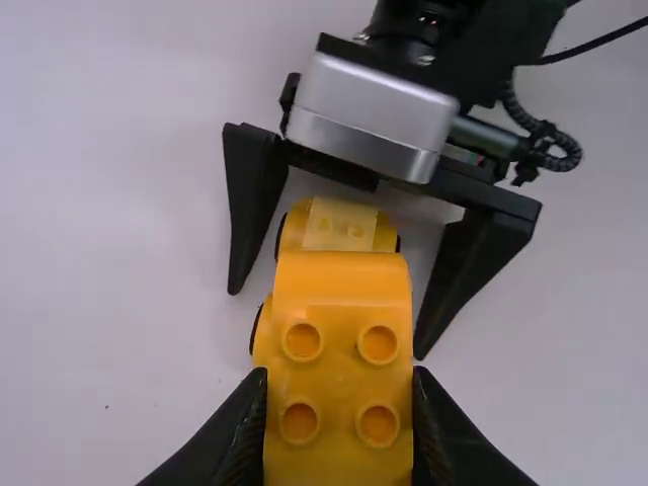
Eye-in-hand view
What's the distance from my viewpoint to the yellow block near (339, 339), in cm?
8.8
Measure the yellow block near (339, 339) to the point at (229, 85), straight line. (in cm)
22.2
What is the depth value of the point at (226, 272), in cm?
21.2
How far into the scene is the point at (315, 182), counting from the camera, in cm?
23.3
